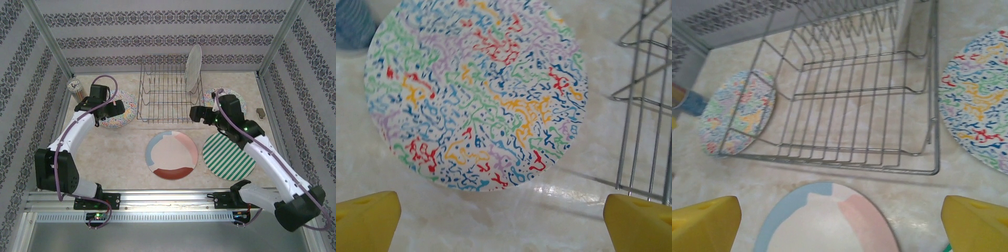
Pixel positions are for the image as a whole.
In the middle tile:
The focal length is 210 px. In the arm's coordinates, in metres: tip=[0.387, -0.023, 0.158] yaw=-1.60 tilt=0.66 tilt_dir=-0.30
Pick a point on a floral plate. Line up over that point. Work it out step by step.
Floral plate: at (474, 94)
Spot straight below the gripper: (477, 180)
Error right in the image ≈ -0.005 m
Error up in the image ≈ 0.096 m
Image right, in the arm's axes = (cos(yaw), sin(yaw)) = (cos(-1.60), sin(-1.60)) = (-0.029, -1.000)
Image up, in the arm's axes = (-sin(yaw), cos(yaw)) = (1.000, -0.029)
Move = error right × image right + error up × image up = -0.005 × (-0.029, -1.000) + 0.096 × (1.000, -0.029) = (0.096, 0.002) m
Target = tip + move = (0.387, -0.023) + (0.096, 0.002) = (0.483, -0.021) m
Distance to move = √(0.096² + 0.002²) = 0.096 m
Lined up before the move (within 0.02 m)? 0.096 ≥ 0.02, so no
